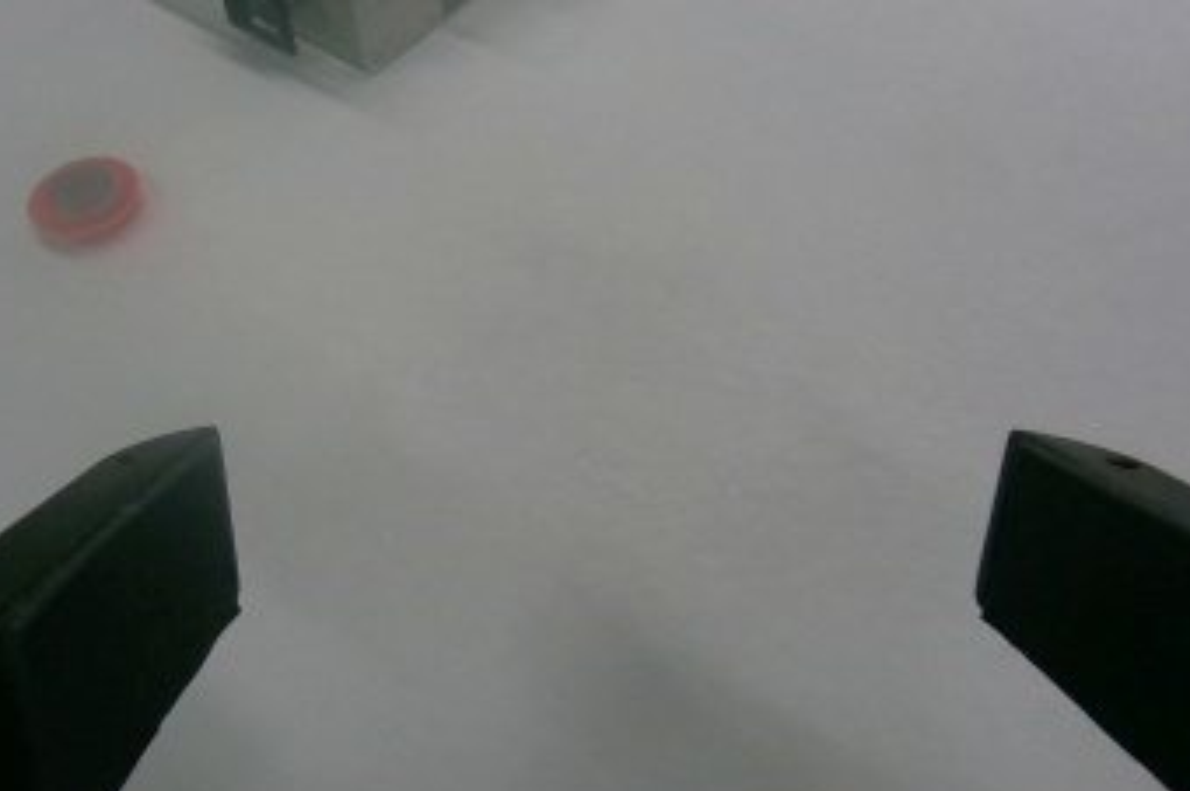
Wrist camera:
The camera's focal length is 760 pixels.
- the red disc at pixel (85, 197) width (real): 3.0 centimetres
